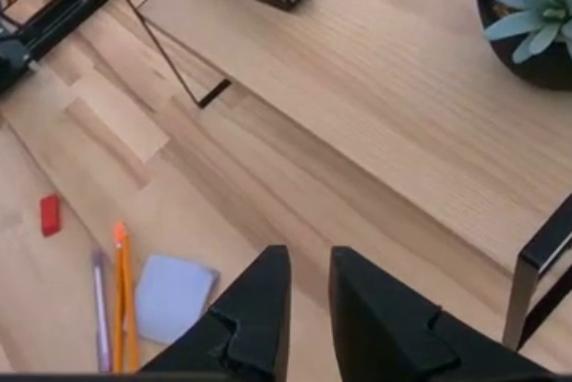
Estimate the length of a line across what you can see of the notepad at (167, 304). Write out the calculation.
Real size ≈ 8.0 cm
Endpoints: (155, 343), (183, 259)
Size in pixels = sqrt((183 - 155)^2 + (343 - 259)^2) = 89 px
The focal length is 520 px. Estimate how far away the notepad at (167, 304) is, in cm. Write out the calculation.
Depth = focal length * real size / size in pixels = 520 * 8.0 / 89 = 46.7 cm
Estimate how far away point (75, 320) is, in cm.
50.4
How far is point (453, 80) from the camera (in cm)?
33.0
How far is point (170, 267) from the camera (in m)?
0.493
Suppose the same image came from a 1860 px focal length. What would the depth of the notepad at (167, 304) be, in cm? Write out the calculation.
Depth = focal length * real size / size in pixels = 1860 * 8.0 / 89 = 167.2 cm
